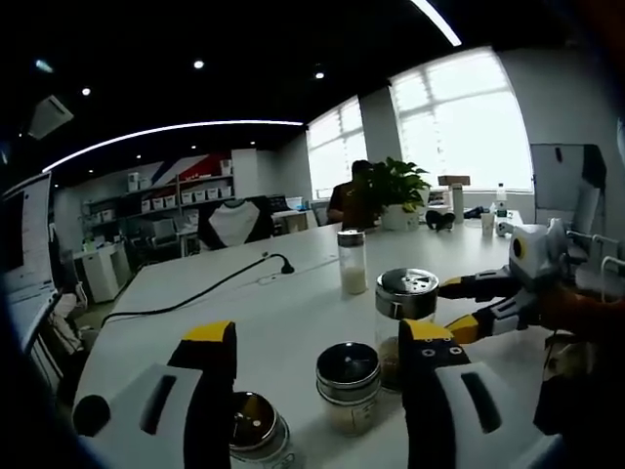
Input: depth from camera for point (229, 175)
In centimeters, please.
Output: 456.1
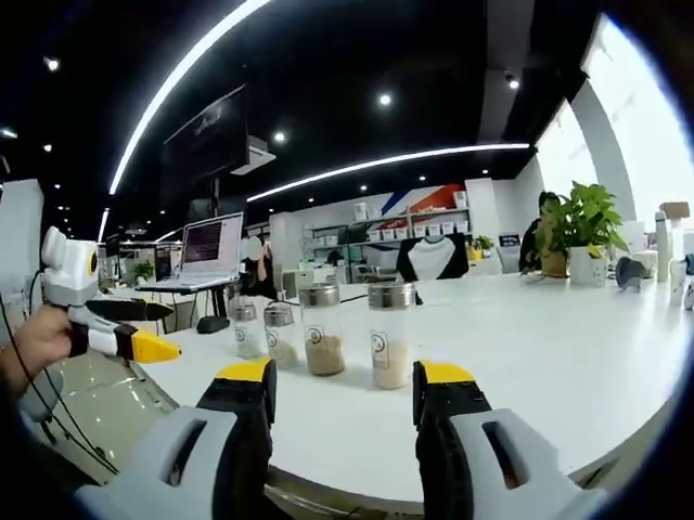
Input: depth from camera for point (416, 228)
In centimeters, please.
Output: 509.3
